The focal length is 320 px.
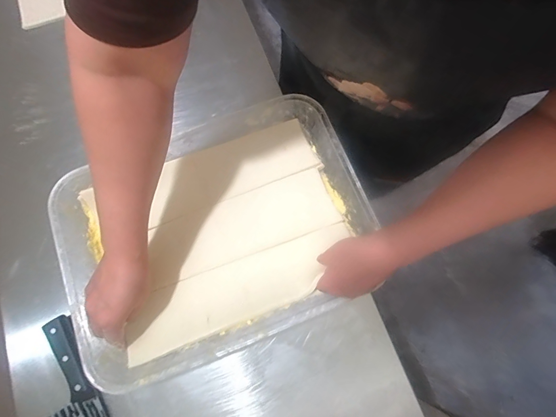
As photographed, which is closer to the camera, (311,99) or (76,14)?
(76,14)

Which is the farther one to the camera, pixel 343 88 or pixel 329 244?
pixel 329 244

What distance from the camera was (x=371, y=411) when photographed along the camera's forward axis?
0.410m

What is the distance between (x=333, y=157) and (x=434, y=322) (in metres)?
0.907

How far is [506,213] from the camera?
0.272 metres

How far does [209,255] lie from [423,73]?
1.098 ft

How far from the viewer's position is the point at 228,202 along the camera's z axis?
18.39 inches

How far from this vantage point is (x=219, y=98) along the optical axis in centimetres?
53.3

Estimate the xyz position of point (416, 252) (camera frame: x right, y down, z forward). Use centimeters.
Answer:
(13.5, 4.3, 31.5)

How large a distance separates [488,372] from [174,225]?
3.691ft

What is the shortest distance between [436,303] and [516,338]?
0.912ft

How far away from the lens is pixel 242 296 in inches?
16.59

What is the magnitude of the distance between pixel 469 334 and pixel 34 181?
1.247 metres

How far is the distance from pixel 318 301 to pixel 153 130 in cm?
26.8

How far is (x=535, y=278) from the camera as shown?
1.100 m

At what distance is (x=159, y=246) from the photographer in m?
0.444

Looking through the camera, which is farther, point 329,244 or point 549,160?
point 329,244

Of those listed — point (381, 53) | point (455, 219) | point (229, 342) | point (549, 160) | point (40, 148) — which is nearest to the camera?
point (381, 53)

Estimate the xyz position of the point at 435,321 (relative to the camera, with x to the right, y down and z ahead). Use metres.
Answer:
(0.532, 0.381, 1.087)

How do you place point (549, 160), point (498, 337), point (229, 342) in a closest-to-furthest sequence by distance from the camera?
point (549, 160) → point (229, 342) → point (498, 337)

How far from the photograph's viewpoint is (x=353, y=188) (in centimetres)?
42.4

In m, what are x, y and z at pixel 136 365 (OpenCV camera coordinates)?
(-0.176, 0.194, 0.399)

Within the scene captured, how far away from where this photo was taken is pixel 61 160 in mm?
512
